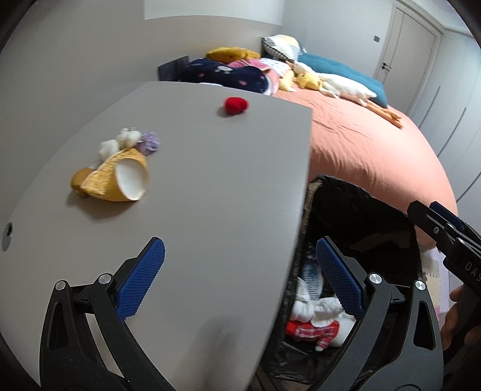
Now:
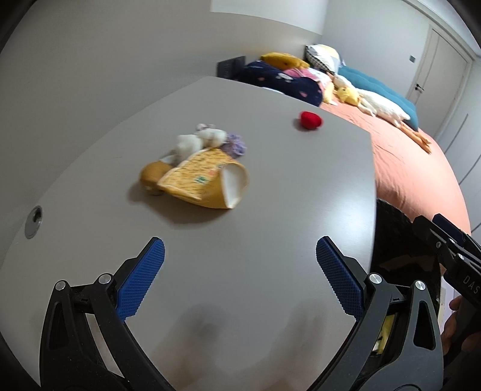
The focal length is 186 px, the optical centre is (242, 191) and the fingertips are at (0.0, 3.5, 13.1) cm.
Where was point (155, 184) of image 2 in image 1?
[79, 187]
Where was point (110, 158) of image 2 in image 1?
[58, 171]
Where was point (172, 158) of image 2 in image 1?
[98, 163]
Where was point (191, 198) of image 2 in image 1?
[99, 194]
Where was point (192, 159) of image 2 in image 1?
[109, 161]
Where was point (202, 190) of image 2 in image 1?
[107, 186]
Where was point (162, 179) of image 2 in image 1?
[84, 182]
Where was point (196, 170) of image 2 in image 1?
[110, 170]
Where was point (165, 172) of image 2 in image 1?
[87, 176]
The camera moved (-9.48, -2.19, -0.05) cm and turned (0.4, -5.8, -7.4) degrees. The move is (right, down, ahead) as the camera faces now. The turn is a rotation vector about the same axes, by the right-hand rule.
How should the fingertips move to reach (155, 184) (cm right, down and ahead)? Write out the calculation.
Same point in image 1: (79, 187)
Lens distortion: too large to triangulate
Depth ~ 19.6 cm
Right of the camera ~ -9.9 cm
Down from the camera ~ -0.8 cm
From the fingertips = (right, down, depth) - fingertips = (-9.9, -0.8, 19.6) - (0.0, 3.5, 13.1) = (-9.9, -4.3, 6.5) cm
Between the fingers? no
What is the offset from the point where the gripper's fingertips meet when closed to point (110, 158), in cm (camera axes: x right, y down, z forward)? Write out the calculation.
Same point in image 1: (58, 171)
Lens distortion: too large to triangulate
Depth ~ 25.1 cm
Right of the camera ~ -22.2 cm
Down from the camera ~ -5.6 cm
From the fingertips = (right, down, depth) - fingertips = (-22.2, -5.6, 25.1) - (0.0, 3.5, 13.1) = (-22.2, -9.1, 12.0) cm
Between the fingers? no
